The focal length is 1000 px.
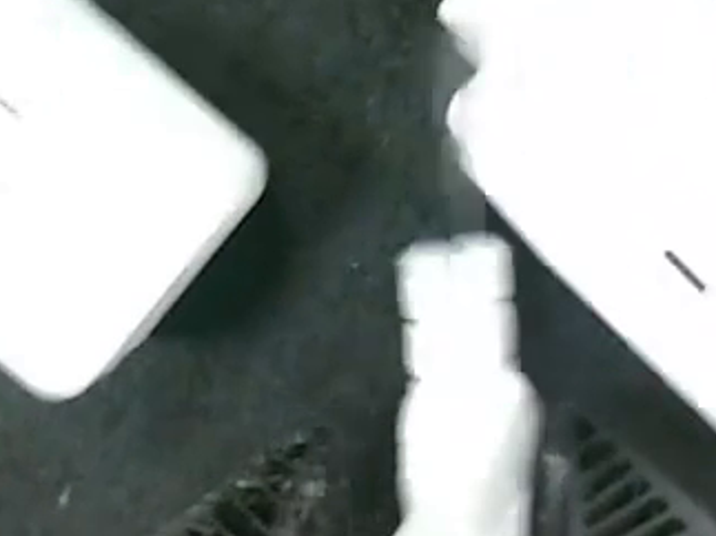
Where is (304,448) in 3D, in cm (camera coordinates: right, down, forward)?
(-0.6, 2.2, 12.2)

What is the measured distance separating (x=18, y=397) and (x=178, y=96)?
0.049 metres

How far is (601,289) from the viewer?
0.097 m

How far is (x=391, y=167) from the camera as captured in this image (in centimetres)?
11.8

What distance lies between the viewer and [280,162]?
4.66 inches

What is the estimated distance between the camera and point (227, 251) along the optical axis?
0.398 feet

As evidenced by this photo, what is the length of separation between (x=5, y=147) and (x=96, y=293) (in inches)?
0.62

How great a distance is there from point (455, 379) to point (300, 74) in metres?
0.039

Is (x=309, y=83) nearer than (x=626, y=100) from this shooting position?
No

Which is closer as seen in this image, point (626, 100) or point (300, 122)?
point (626, 100)

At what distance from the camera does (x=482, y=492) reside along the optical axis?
0.358ft

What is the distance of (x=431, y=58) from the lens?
114 millimetres

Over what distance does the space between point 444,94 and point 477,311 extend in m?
0.025

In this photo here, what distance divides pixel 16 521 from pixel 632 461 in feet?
0.256

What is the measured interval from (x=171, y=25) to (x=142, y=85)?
0.75 inches

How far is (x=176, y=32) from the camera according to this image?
0.115 metres

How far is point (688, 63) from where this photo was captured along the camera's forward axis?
0.092 metres

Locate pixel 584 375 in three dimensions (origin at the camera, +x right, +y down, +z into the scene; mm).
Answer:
(28, 14, 124)

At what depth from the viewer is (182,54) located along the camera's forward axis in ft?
0.379

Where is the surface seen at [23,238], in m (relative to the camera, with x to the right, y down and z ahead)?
(-0.032, -0.003, 0.100)
